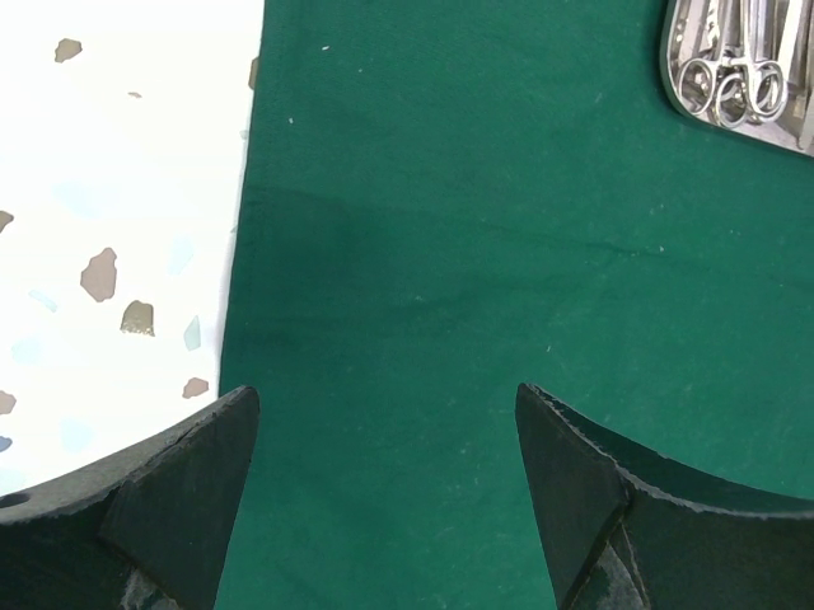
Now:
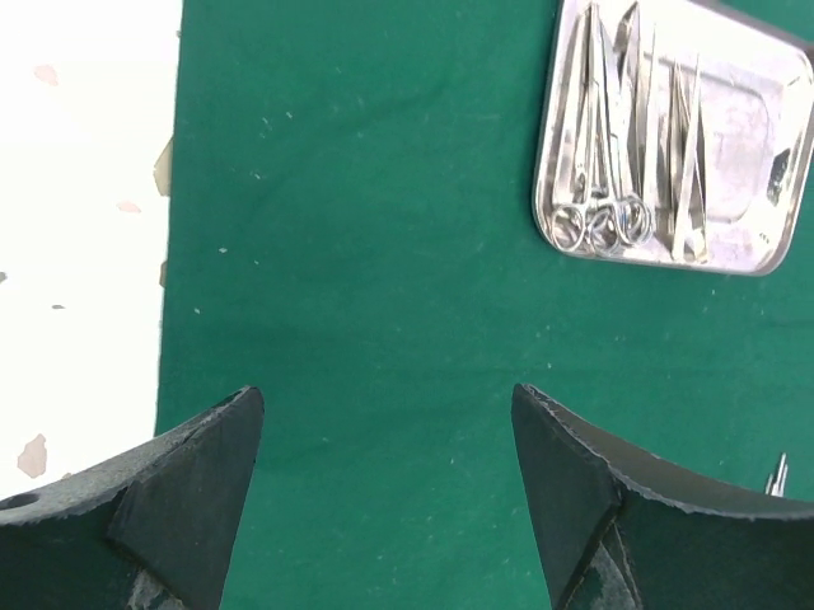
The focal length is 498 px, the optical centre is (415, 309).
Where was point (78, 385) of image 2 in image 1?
[156, 191]
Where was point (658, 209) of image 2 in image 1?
[789, 84]
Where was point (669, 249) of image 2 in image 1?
[796, 136]
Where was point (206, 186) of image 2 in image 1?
out of view
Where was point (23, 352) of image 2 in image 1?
[100, 141]
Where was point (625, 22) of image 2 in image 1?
out of view
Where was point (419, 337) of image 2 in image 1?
[527, 193]
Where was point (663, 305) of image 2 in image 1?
[782, 202]
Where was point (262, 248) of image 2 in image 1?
[368, 56]
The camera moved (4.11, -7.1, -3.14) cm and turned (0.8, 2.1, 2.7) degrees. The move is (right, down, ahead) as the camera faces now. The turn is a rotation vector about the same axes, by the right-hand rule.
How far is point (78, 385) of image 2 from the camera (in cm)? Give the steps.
In image 1: (156, 191)
Lens distortion: small
Corrected for the turn = (156, 191) rotated by (-0.8, -2.1, -2.7) degrees = (128, 209)
Shift in y = 209 - 385 = -176 px
Pixels from centre = 209 - 309 = -100 px
Depth = (focal length * move down - pixels from centre * move ahead) / shift = (498 * (-7.1) - (-100) * (-3.14)) / (-176) = (-3535.8 - 314) / (-176) = -3849.8 / (-176) = 21.9 cm
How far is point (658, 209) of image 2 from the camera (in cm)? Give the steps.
In image 1: (789, 84)
Lens distortion: small
Corrected for the turn = (789, 84) rotated by (-0.8, -2.1, -2.7) degrees = (749, 82)
Shift in y = 82 - 209 = -127 px
Pixels from centre = 82 - 309 = -227 px
Depth = (focal length * move down - pixels from centre * move ahead) / shift = (498 * (-7.1) - (-227) * (-3.14)) / (-127) = (-3535.8 - 712.78) / (-127) = -4248.58 / (-127) = 33.5 cm
